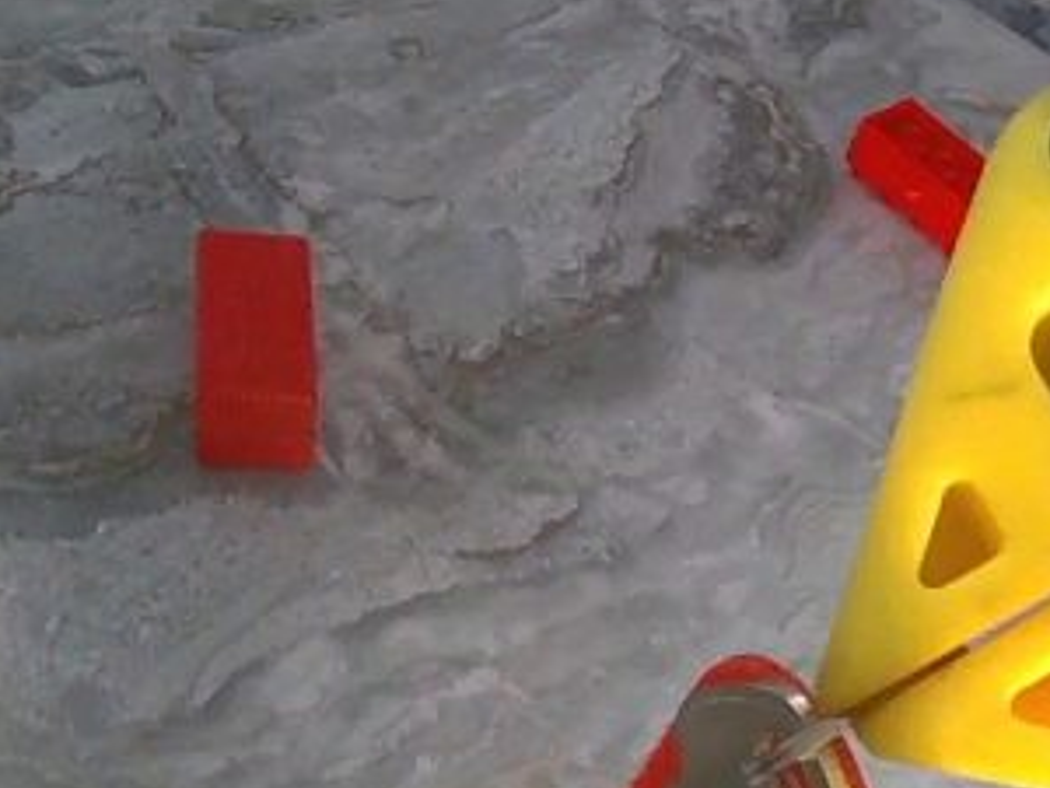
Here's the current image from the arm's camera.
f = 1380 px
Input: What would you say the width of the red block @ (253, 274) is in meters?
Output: 0.029
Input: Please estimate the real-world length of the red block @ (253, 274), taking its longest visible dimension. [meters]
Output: 0.066
